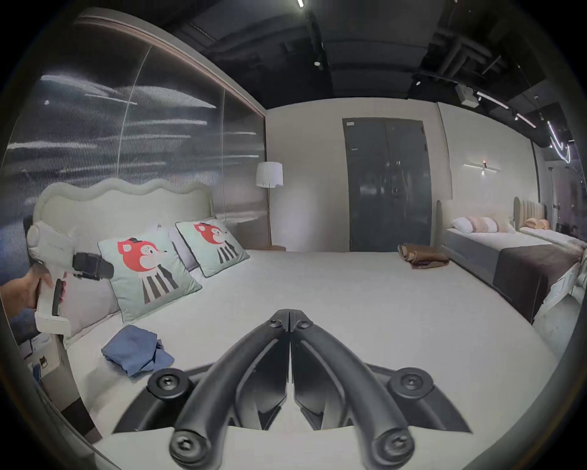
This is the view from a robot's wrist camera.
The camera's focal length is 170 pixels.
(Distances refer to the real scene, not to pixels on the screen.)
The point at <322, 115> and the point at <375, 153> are 1.1 meters apart.
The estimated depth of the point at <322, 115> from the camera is 2.5 meters.
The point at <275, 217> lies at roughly 3.1 meters from the camera.
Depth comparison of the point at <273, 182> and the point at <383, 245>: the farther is the point at <383, 245>.
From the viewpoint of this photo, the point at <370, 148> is 2.4 meters away.
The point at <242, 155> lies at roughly 2.2 meters from the camera.
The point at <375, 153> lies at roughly 2.4 meters from the camera.
